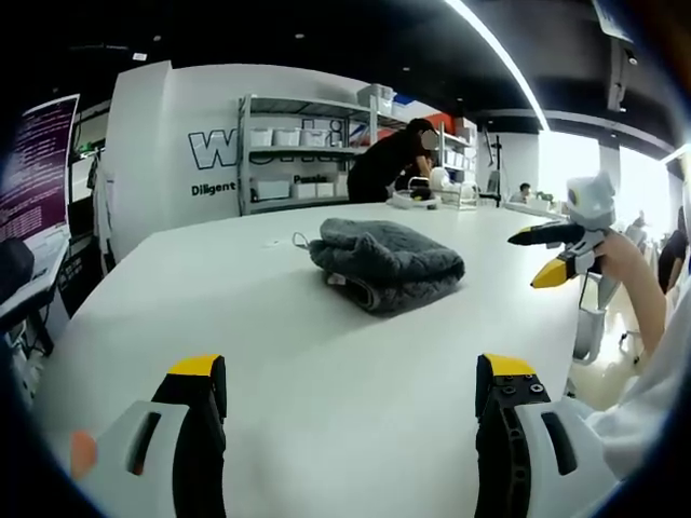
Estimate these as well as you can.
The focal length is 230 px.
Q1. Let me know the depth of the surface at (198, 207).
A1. 2.16 metres

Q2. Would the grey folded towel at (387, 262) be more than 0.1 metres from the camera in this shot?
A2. yes

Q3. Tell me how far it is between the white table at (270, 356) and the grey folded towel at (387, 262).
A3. 0.16 metres

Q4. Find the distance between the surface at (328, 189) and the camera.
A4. 2.71 metres

